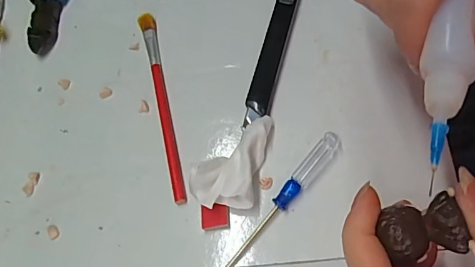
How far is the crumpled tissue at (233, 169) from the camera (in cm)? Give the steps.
Edges: (263, 116), (241, 211)
True size parallel to the image plane ≈ 5.7 cm
Size in the image = √((263 - 241)² + (211 - 116)²) = 98 px
Focal length ≈ 440 px
Depth = focal length × true size / size in the image = 440 × 5.7 / 98 = 25.6 cm
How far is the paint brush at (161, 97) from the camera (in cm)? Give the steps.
Edges: (145, 14), (184, 204)
True size parallel to the image plane ≈ 12.6 cm
Size in the image = √((184 - 145)² + (204 - 14)²) = 194 px
Depth = focal length × true size / size in the image = 440 × 12.6 / 194 = 28.6 cm
